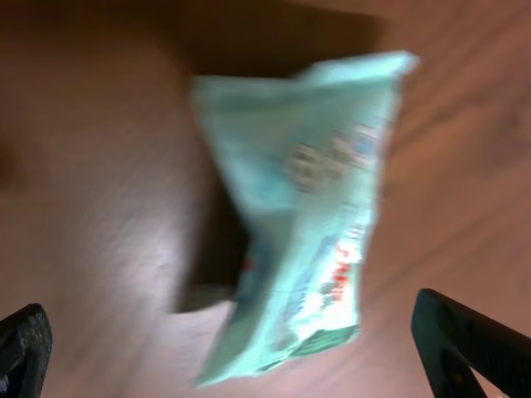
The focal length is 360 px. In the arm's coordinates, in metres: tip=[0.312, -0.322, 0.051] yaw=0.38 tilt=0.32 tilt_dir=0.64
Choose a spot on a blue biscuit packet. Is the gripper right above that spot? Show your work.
Blue biscuit packet: at (295, 131)
Where the gripper would land: (176, 229)
Offset right in the picture ≈ 0.041 m
Offset up in the picture ≈ 0.044 m
Picture right, in the arm's axes = (cos(yaw), sin(yaw)) = (cos(0.38), sin(0.38)) = (0.929, 0.371)
Picture up, in the arm's axes = (-sin(yaw), cos(yaw)) = (-0.371, 0.929)
Move = offset right × picture right + offset up × picture up = 0.041 × (0.929, 0.371) + 0.044 × (-0.371, 0.929) = (0.022, 0.056) m
New position = tip + move = (0.312, -0.322) + (0.022, 0.056) = (0.334, -0.266) m
Length of the move = √(0.022² + 0.056²) = 0.060 m
Lined up (within 0.02 m)? 0.060 ≥ 0.02, so no
